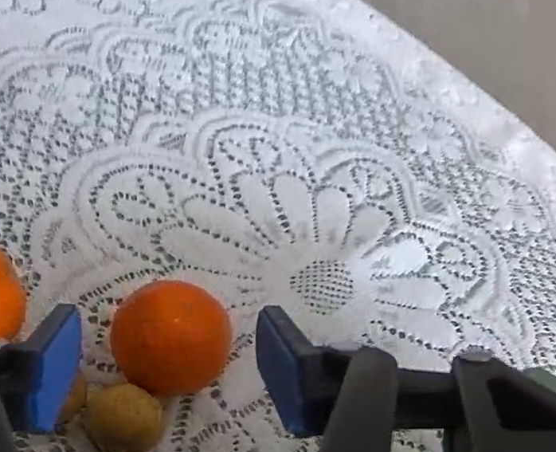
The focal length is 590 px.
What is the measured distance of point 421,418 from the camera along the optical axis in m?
0.089

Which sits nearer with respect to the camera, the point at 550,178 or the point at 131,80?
the point at 131,80

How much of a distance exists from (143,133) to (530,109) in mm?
357

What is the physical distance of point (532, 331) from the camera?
31.1 centimetres

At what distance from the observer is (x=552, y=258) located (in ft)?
1.184

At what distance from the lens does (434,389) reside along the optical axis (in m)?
0.090

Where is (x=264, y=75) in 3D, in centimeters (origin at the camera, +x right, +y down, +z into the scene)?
(-0.8, -9.9, 38.7)

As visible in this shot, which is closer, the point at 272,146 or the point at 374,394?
the point at 374,394

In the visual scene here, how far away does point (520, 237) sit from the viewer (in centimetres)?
36.2

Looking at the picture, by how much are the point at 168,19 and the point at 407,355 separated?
27.8 cm

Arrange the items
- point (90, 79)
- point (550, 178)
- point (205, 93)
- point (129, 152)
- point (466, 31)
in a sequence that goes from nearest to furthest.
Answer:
point (129, 152)
point (90, 79)
point (205, 93)
point (550, 178)
point (466, 31)

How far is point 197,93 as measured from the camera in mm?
350

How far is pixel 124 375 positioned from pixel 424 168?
0.241 metres

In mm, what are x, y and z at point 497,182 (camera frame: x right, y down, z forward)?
(153, -27, 393)

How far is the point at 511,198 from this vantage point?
0.387 meters

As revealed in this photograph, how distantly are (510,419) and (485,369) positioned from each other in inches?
0.47

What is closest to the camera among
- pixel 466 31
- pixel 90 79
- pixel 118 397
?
pixel 118 397

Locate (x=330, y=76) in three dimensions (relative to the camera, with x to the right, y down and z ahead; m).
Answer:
(0.039, -0.105, 0.414)

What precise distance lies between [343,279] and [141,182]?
0.109 meters

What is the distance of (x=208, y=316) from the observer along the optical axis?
20.8cm

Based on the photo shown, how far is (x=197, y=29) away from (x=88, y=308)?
0.238 metres

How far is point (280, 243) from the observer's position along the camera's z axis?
29.1 cm

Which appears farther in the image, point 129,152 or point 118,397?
point 129,152
